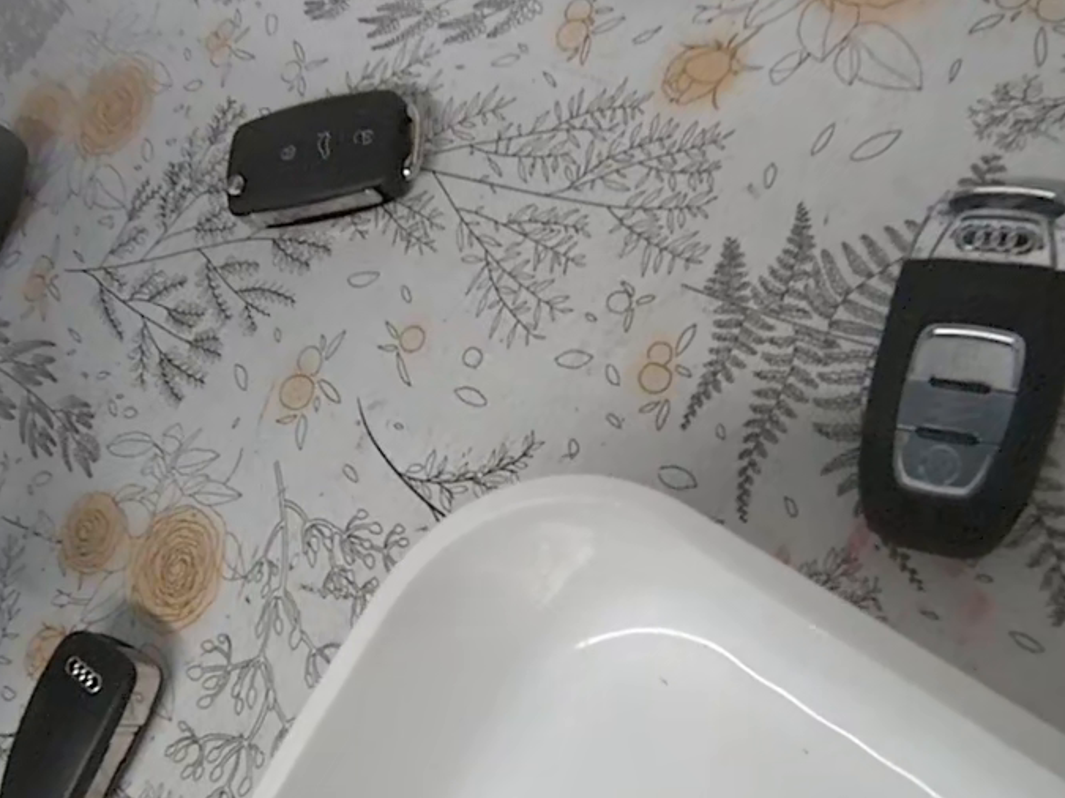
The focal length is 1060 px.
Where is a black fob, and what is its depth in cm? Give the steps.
Pixel: (985, 309)
Edges: (927, 551), (1016, 181)
Apparent size = √((1016 - 927)² + (551 - 181)²) = 381 px
Real size ≈ 8.1 cm
Distance from the camera = focal length · real size / apparent size = 1060 · 8.1 / 381 = 22.5 cm
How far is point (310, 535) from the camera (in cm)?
31.8
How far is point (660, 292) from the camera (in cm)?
28.5
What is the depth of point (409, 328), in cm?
32.0
